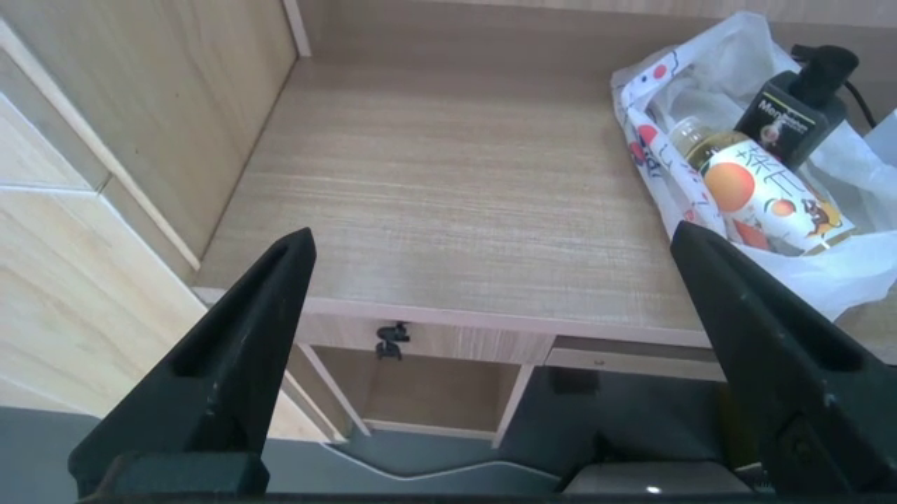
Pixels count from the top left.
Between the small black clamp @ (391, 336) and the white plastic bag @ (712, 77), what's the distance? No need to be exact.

Around 441 mm.

